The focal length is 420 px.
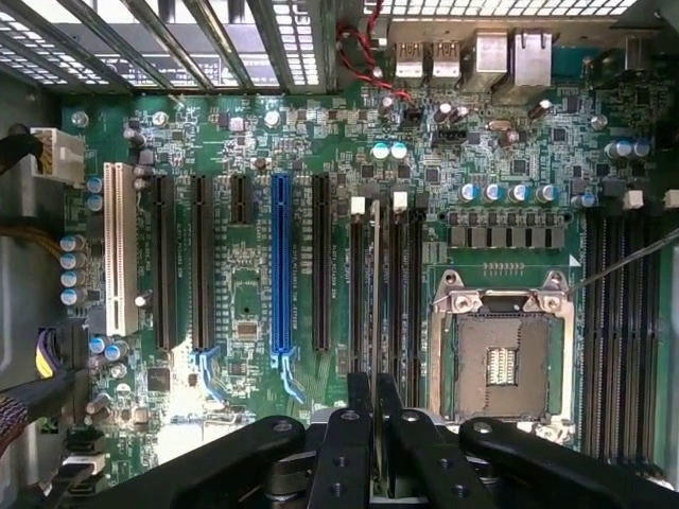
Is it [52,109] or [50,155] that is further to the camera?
[52,109]

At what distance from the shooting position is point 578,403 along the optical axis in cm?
22.3

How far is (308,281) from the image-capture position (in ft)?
0.723

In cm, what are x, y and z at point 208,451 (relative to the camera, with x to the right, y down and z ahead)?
(-2.8, 4.1, 8.8)

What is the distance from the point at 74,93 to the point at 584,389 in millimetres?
311

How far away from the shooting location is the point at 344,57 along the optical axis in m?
0.198

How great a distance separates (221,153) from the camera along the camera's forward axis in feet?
0.714

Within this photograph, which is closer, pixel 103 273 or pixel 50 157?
pixel 50 157

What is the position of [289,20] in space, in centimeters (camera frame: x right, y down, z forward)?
(-1.7, -8.3, 14.3)

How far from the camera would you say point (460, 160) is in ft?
0.713

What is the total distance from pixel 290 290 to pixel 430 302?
0.074m

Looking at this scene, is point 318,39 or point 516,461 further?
point 318,39

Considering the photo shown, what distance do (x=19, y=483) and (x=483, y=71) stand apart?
29.9 cm

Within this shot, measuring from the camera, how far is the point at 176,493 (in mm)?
74

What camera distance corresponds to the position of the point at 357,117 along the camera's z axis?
0.712 ft

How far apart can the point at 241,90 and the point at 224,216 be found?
0.214ft

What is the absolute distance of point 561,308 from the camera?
0.216 meters
